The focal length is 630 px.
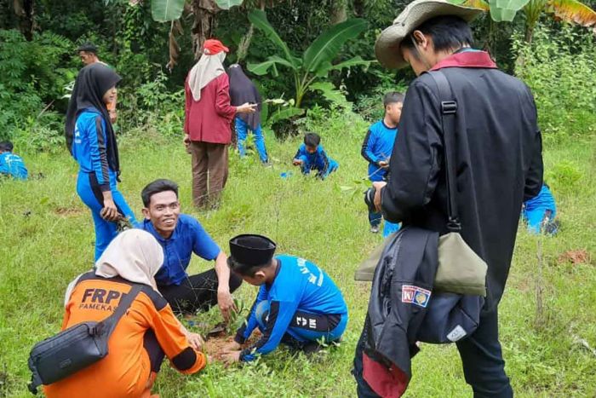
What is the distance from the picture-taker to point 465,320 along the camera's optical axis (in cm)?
216

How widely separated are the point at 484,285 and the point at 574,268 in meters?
3.37

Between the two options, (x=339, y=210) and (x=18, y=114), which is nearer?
(x=339, y=210)

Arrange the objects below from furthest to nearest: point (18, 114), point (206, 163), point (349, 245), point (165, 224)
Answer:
1. point (18, 114)
2. point (206, 163)
3. point (349, 245)
4. point (165, 224)

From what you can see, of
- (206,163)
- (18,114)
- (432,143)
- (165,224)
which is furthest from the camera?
(18,114)

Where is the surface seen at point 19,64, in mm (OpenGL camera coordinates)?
(-5096, 2459, -11492)

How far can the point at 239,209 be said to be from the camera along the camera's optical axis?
6496 millimetres

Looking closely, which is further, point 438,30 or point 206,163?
point 206,163

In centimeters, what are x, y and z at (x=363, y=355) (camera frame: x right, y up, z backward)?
(24, -57, -228)

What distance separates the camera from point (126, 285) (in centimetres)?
300

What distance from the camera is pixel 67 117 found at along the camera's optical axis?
461 cm

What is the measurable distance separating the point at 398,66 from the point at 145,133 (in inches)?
347

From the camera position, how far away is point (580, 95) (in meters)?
10.3

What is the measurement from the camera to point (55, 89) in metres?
12.2

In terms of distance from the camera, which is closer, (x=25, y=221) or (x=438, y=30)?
(x=438, y=30)

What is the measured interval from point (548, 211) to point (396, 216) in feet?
13.4

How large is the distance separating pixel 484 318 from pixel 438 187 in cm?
59

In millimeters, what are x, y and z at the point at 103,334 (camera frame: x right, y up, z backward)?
(-875, -609, -2828)

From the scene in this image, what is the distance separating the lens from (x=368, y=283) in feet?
16.5

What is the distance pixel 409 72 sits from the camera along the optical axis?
47.3ft

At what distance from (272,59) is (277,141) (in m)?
2.16

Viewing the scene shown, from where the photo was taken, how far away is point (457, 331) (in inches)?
84.7

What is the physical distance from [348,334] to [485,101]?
2.29 metres
